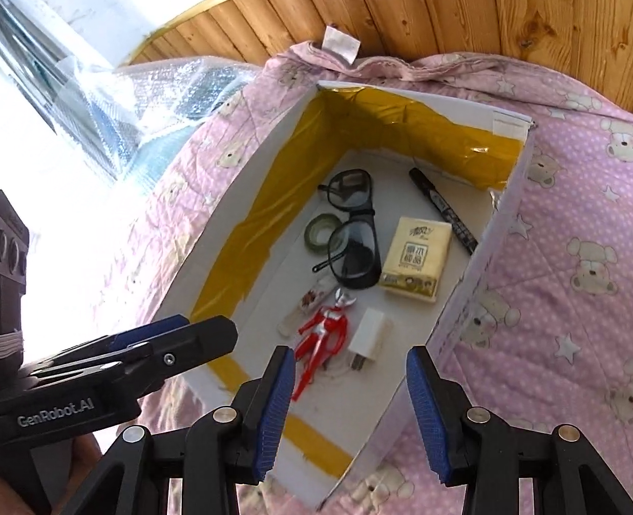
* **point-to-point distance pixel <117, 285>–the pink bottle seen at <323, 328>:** no pink bottle visible
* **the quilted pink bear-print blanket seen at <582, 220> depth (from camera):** 23.3 cm
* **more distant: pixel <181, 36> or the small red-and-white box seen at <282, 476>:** not found
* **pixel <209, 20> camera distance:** 51.8 cm
